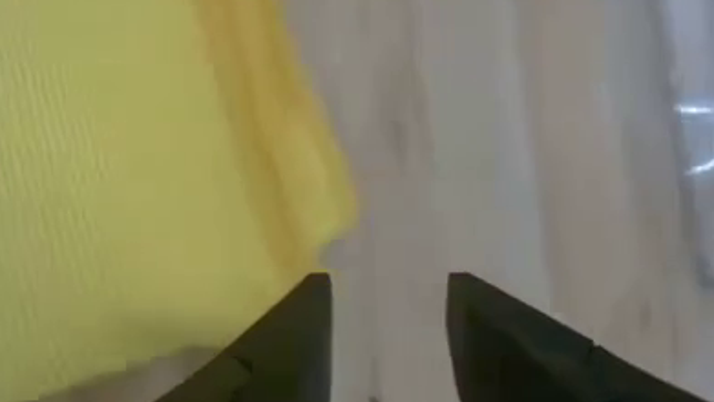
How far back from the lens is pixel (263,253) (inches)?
6.6 in
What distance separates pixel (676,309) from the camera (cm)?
23.9 cm
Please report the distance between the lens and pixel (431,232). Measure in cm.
19.3 cm
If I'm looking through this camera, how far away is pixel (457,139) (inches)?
7.9 in
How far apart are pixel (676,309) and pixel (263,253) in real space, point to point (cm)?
17.1 cm
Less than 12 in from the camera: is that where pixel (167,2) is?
yes
